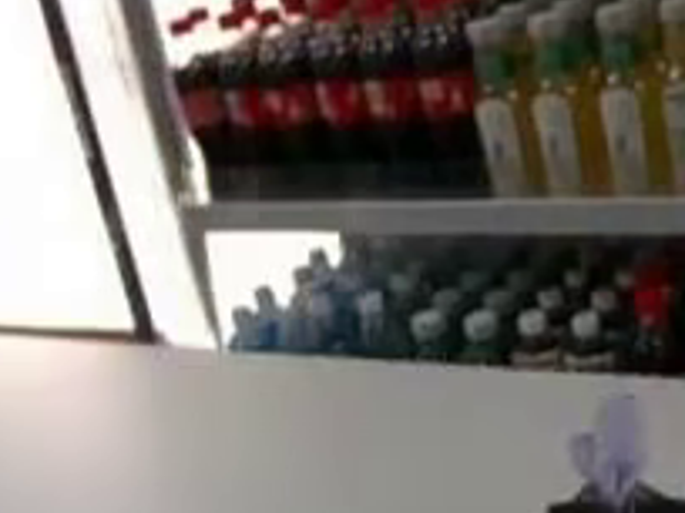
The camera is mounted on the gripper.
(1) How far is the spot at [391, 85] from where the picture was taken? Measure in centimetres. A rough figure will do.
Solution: It's 126 cm away.
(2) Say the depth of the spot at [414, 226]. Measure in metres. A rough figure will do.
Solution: It's about 1.28 m away.
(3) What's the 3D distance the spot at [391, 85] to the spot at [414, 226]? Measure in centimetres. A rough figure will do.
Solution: ~16 cm
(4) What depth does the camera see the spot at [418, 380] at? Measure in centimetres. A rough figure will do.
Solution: Close to 64 cm.
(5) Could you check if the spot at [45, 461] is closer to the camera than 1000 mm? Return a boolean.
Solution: true
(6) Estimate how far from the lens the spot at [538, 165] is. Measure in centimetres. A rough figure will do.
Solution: It's roughly 119 cm from the lens.
